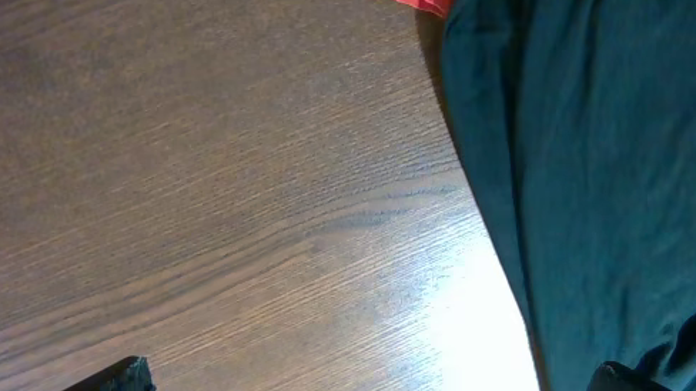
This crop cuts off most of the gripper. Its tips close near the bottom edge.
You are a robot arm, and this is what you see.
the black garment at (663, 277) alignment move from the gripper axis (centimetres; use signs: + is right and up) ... (21, -11)
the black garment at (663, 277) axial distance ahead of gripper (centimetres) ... 22
